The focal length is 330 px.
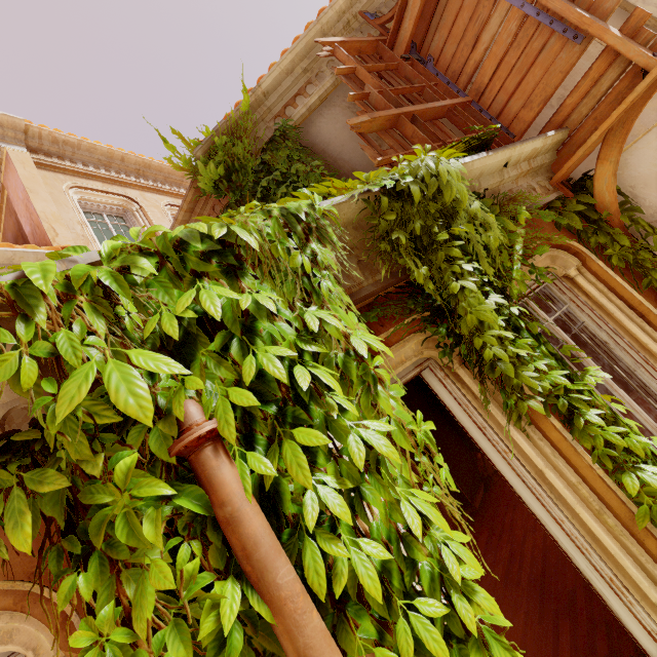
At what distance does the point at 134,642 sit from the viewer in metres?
1.22

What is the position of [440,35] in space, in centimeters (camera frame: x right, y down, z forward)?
(156, -406, 455)

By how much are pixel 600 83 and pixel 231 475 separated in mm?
5111

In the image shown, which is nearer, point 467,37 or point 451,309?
point 451,309

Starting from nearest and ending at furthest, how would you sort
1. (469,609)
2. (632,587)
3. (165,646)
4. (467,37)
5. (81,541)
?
(165,646), (81,541), (469,609), (632,587), (467,37)

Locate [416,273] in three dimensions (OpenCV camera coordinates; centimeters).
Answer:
(65, -41, 243)

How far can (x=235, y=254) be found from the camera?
6.05 ft

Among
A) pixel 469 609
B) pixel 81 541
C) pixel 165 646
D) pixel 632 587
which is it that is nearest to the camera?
pixel 165 646

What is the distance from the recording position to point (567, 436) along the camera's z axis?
2506 mm

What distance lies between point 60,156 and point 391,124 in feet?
26.5

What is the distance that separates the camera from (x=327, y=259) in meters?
2.01

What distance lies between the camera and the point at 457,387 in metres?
2.81

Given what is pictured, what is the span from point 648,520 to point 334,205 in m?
3.03

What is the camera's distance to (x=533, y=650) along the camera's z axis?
3754mm

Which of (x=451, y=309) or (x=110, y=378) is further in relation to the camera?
(x=451, y=309)

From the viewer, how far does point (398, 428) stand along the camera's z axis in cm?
181

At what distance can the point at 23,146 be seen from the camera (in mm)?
7074

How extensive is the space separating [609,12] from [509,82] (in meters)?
1.02

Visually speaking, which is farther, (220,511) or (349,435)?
(349,435)

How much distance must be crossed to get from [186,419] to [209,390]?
165 mm

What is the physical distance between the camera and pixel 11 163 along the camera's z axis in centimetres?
663

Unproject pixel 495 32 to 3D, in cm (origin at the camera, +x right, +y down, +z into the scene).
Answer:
(206, -366, 405)

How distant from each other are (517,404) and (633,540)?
119cm
